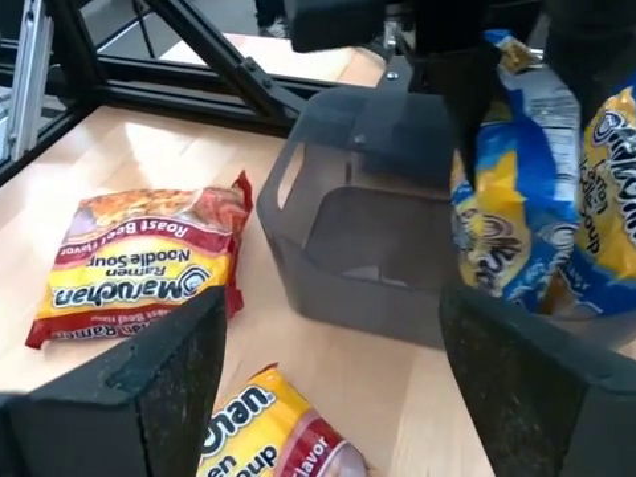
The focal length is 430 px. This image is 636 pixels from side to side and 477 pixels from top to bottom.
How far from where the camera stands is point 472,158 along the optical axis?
0.19 metres

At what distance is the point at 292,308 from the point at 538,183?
16.2cm

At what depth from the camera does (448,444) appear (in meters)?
0.22

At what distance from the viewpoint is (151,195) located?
0.30 metres

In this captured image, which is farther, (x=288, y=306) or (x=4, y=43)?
(x=4, y=43)

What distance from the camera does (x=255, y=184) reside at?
35.4cm

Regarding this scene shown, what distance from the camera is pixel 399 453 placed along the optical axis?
0.703 feet

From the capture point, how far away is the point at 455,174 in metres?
0.21

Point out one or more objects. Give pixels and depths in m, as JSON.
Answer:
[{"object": "grey bin", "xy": [374, 245], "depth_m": 0.305}]

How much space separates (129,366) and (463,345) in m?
0.07

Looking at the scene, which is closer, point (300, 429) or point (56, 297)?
point (300, 429)

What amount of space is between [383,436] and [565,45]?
193 mm

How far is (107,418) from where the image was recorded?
0.05 metres

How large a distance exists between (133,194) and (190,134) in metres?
0.13

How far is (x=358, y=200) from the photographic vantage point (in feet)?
1.10

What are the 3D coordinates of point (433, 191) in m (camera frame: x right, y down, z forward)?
(0.087, -0.035, 0.332)

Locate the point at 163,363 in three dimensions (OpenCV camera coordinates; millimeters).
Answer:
(-25, 20, 67)

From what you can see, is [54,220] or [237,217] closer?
[237,217]
